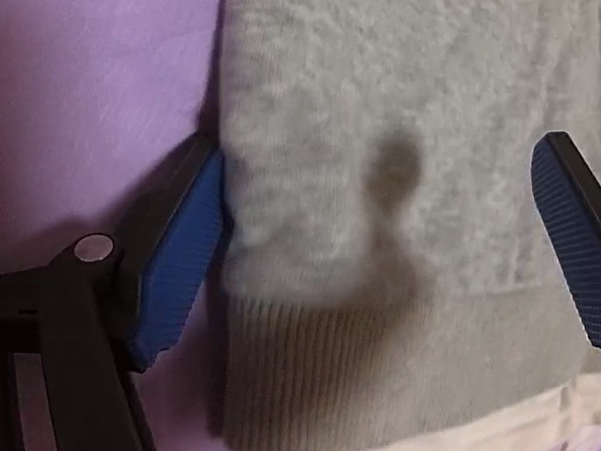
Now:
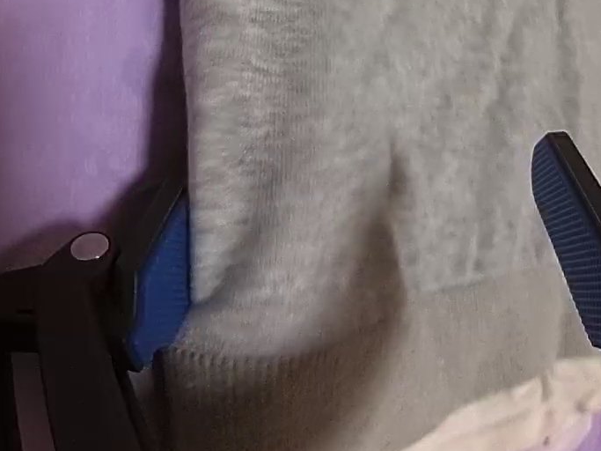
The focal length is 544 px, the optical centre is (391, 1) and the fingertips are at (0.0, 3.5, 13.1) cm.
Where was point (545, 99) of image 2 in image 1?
[585, 125]
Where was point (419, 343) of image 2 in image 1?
[463, 335]
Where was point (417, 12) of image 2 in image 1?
[475, 42]
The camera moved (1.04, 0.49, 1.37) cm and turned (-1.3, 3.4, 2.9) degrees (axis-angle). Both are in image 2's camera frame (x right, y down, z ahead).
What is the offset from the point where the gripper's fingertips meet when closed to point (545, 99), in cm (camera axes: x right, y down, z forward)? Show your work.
Same point in image 1: (585, 125)
Lens distortion: too large to triangulate
Depth by eye ≈ 22.1 cm
Right of the camera ≈ 6.5 cm
Down from the camera ≈ 4.1 cm
Offset = (right, down, depth) - fingertips = (6.5, 4.1, 22.1) - (0.0, 3.5, 13.1) = (6.5, 0.6, 9.0) cm
If I closed now, would that point be between the fingertips? no
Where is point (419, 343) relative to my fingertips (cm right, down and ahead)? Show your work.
Same point in image 1: (463, 335)
Lens distortion: too large to triangulate
Depth by eye ≈ 12.1 cm
Right of the camera ≈ 0.7 cm
Down from the camera ≈ 8.9 cm
Offset = (right, down, depth) - fingertips = (0.7, 8.9, 12.1) - (0.0, 3.5, 13.1) = (0.7, 5.4, -1.0) cm
If I closed now, would that point be between the fingertips? no
